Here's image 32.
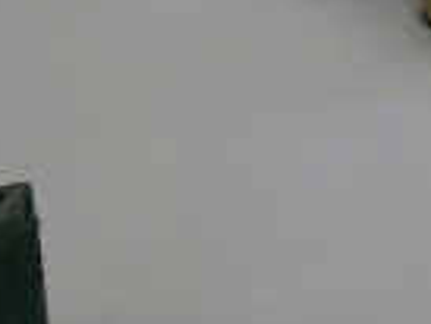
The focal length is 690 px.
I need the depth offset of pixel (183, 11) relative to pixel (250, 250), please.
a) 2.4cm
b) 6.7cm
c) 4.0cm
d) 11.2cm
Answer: d
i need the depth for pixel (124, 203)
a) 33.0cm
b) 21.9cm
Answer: b
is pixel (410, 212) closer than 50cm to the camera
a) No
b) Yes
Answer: b
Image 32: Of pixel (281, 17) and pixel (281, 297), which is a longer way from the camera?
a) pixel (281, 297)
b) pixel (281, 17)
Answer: b
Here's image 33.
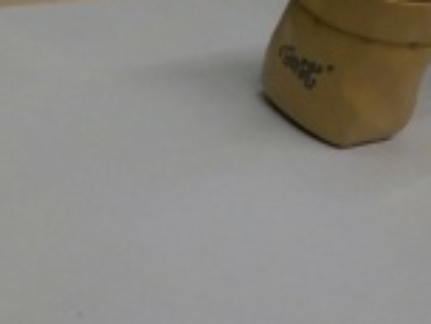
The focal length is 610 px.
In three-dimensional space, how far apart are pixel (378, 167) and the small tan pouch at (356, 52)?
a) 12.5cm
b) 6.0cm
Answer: b
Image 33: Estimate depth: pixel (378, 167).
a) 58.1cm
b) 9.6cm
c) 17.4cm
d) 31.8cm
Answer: d
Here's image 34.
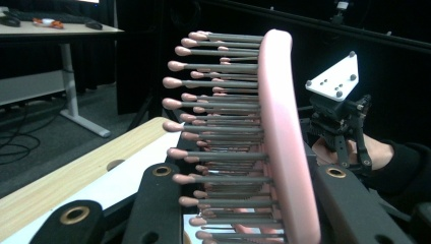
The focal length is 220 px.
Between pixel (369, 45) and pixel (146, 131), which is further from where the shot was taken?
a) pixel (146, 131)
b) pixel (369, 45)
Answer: b
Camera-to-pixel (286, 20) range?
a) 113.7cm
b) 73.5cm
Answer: a
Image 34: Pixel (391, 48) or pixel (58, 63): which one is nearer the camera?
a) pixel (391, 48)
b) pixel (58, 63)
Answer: a
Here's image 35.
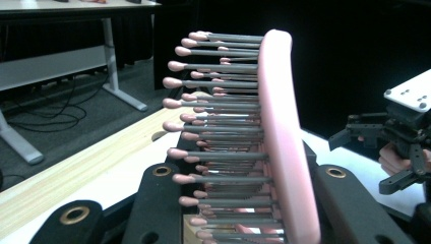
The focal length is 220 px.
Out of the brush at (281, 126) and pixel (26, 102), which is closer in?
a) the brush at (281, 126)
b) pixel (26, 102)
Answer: a
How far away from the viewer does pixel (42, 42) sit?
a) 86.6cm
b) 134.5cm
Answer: b
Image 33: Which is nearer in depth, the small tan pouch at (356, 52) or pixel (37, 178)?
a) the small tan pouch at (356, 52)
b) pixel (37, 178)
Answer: b
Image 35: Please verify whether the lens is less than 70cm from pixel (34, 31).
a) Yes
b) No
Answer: b
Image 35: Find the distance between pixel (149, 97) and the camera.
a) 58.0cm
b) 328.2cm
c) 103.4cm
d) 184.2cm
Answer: d
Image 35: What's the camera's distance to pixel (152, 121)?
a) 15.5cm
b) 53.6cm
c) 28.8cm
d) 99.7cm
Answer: b
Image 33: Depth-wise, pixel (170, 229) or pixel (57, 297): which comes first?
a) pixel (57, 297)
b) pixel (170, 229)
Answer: a
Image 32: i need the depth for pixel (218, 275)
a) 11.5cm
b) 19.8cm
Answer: b
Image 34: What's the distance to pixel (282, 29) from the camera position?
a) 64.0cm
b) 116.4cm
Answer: b
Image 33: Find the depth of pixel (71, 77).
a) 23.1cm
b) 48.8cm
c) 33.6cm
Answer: c
